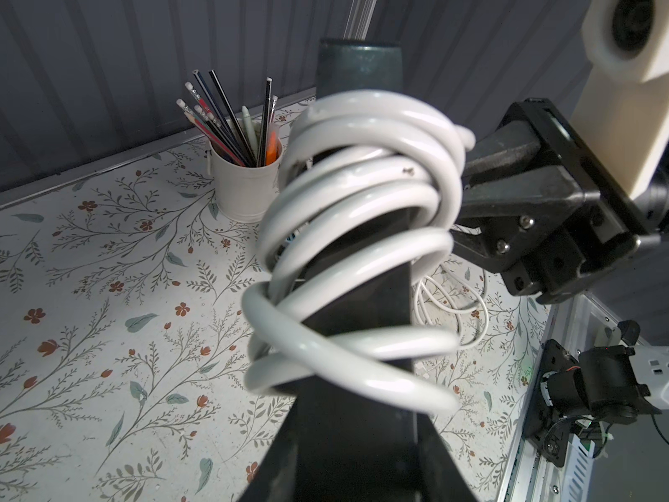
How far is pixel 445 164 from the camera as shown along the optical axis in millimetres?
78

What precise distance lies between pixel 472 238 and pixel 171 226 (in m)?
0.42

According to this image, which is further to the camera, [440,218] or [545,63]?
[545,63]

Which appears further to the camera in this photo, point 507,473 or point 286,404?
point 507,473

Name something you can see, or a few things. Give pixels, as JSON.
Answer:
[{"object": "thick white cord", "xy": [358, 208]}]

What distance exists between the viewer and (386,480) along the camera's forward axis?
0.212 ft

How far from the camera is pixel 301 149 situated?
0.08 m

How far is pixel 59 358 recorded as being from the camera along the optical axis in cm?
32.5

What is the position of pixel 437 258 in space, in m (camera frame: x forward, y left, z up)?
(0.086, -0.033, -0.002)

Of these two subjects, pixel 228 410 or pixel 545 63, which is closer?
pixel 228 410

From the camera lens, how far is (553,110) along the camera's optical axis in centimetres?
14.7

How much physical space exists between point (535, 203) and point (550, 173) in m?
0.02

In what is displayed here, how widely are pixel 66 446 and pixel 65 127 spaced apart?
1.224 feet

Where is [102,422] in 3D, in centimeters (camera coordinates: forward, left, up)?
(30.8, 23.8, -16.6)

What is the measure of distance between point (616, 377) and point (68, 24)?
2.601ft

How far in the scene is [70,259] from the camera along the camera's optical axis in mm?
374

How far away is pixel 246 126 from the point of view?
0.41 metres

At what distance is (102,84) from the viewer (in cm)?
40.7
